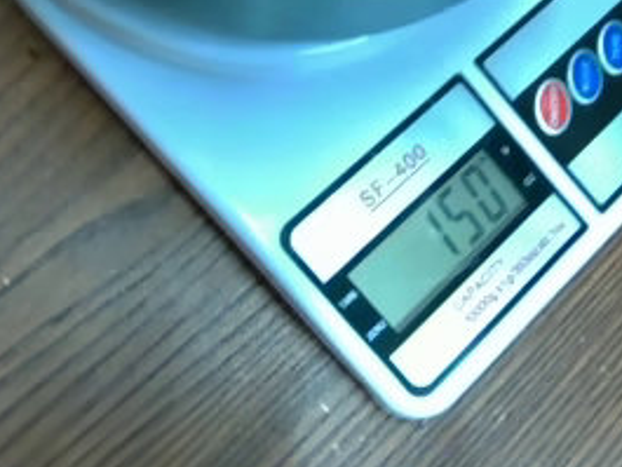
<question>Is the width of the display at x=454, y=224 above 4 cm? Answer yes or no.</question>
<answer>No.</answer>
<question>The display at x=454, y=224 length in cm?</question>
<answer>5.0</answer>
